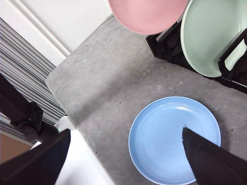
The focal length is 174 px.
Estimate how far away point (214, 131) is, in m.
0.348
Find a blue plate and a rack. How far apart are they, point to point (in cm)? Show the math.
Blue plate: pixel (173, 139), depth ≈ 38.9 cm
Rack: pixel (166, 42), depth ≈ 50.8 cm
Offset across the image ≈ 24.9 cm
Depth offset = 50.8 − 38.9 = 11.9 cm
Straight-line distance = √(offset across the image² + depth offset²) = √(24.9² + 11.9²) = 27.6 cm
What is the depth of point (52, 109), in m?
1.754
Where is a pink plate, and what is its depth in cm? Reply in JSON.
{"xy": [148, 13], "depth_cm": 38.5}
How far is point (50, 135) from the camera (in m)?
0.558
